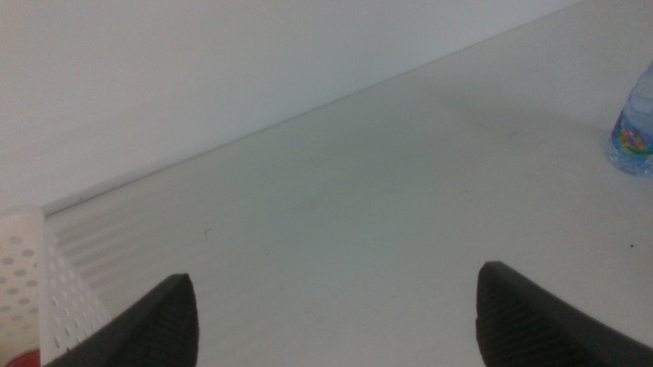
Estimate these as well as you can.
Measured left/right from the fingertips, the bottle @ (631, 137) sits 29 cm right.
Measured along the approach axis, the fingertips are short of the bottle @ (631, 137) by 34 cm.
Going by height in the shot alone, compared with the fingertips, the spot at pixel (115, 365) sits lower.
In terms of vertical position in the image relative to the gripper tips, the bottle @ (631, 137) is further up.
